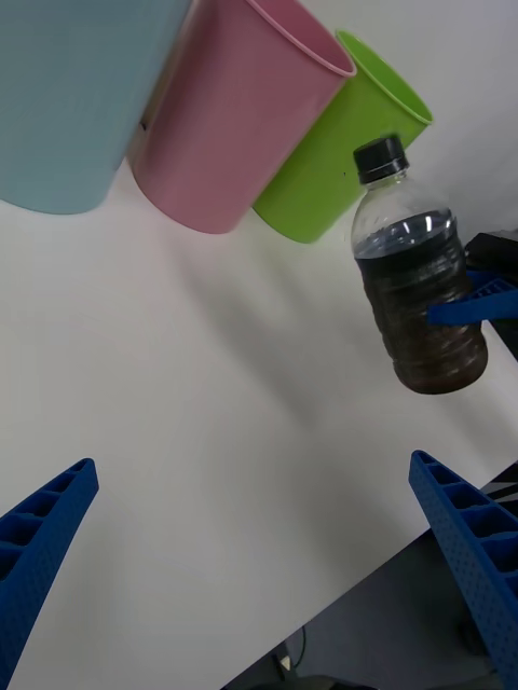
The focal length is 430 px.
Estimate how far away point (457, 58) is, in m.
0.709
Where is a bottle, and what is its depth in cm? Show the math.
Pixel: (405, 250)
Opposite edges: (363, 278), (463, 253)
Apparent size = sqrt((463 - 363)^2 + (278 - 253)^2) = 103 px
True size ≈ 6.9 cm
Depth = focal length * true size / apparent size = 430 * 6.9 / 103 = 28.8 cm
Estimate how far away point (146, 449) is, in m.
0.326
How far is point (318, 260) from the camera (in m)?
0.637
